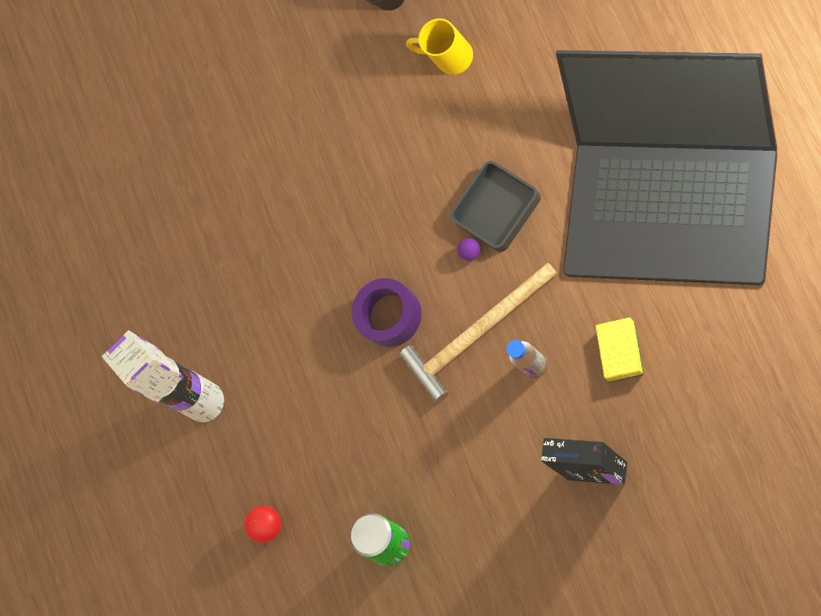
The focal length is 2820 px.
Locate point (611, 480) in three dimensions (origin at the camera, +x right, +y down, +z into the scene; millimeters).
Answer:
(335, 287, 4715)

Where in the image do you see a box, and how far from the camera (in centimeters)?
[584, 460], 459.9 centimeters

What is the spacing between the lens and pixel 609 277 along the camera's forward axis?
483.8 cm

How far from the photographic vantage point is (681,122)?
4802mm

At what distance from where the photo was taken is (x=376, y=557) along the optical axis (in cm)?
475.0

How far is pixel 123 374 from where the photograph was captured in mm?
4692

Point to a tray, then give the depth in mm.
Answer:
(495, 206), 4939 mm

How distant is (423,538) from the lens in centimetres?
483.3

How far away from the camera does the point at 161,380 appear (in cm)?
475.6

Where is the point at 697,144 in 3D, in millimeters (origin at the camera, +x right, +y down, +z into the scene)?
(491, -279, 4832)

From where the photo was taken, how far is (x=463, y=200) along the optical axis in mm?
4941

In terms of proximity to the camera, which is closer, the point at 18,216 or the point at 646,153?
the point at 646,153

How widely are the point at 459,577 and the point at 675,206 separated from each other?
732 millimetres

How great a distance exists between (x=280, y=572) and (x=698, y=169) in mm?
1002

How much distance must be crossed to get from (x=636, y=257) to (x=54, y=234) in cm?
111.0

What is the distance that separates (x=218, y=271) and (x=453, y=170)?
0.466 meters

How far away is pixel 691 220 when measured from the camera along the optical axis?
4811 millimetres

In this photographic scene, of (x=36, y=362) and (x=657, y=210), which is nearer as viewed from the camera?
(x=657, y=210)
